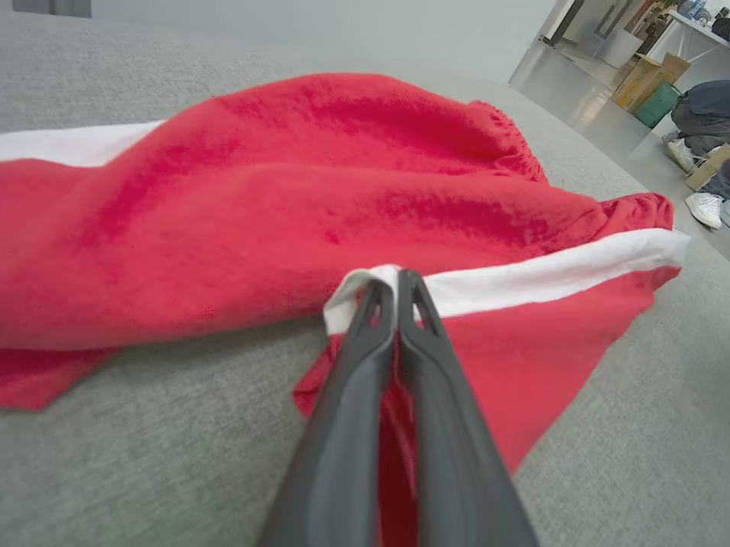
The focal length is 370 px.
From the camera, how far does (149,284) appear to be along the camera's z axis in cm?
9.0

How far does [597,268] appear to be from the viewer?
0.174 m

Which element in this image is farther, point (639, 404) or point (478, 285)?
point (639, 404)

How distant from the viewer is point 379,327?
0.083m

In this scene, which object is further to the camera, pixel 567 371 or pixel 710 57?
pixel 710 57

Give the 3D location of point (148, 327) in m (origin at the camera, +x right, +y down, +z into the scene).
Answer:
(-0.049, 0.012, 0.086)

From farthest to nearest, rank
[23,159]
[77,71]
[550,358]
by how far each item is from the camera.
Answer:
[77,71]
[550,358]
[23,159]

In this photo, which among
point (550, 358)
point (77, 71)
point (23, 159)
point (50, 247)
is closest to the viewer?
point (50, 247)

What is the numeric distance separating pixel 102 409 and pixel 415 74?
38.3cm

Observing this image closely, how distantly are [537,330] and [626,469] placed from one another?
0.226ft

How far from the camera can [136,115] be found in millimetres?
159

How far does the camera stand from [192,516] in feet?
0.277

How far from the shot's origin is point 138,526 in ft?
0.262

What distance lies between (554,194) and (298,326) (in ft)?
0.460

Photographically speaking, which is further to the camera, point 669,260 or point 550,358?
point 669,260

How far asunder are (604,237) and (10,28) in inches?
12.32

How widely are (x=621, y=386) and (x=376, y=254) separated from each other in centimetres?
14.1

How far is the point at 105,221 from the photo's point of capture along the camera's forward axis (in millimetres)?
95

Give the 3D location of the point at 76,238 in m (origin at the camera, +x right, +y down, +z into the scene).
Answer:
(-0.067, -0.008, 0.088)

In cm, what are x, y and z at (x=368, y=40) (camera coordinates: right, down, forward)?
(0.6, -42.3, 65.9)

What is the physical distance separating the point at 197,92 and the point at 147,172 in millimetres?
101

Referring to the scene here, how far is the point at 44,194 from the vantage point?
0.100 metres

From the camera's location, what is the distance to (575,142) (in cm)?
42.8
